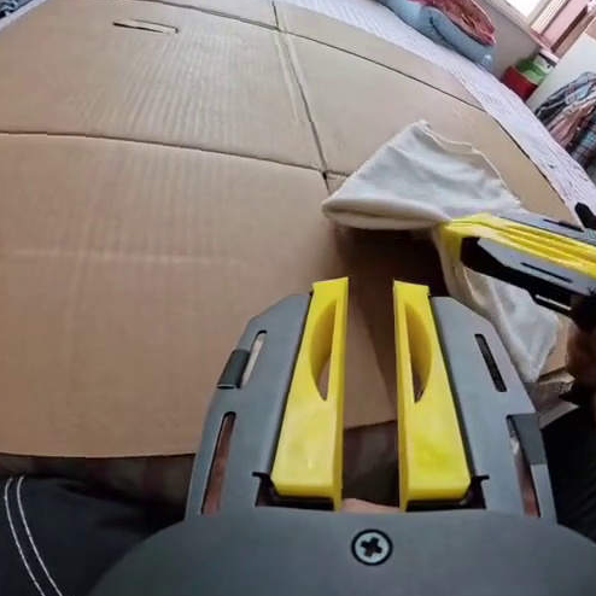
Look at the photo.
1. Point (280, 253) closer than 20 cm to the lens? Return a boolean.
False
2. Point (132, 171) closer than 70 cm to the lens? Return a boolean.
True
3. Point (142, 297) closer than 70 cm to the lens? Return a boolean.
True
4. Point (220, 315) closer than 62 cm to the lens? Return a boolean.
True
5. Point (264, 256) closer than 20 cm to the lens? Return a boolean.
False
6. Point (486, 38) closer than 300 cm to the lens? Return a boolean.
True
